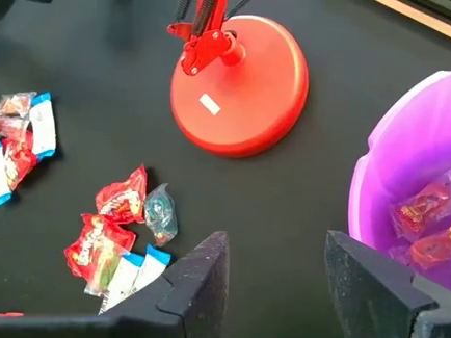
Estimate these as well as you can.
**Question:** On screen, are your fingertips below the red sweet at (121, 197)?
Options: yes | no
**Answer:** yes

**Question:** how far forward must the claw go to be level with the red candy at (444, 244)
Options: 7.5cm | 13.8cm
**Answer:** 13.8cm

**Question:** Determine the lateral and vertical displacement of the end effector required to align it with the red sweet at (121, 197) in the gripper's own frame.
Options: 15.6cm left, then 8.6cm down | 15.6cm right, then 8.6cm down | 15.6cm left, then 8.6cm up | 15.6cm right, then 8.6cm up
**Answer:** 15.6cm left, then 8.6cm down

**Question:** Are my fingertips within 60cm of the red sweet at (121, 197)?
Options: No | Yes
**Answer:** Yes

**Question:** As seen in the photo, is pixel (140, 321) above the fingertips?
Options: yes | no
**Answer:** no

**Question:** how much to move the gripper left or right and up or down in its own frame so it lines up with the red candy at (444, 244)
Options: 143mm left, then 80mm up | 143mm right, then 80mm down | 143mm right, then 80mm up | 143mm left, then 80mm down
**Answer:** 143mm right, then 80mm down

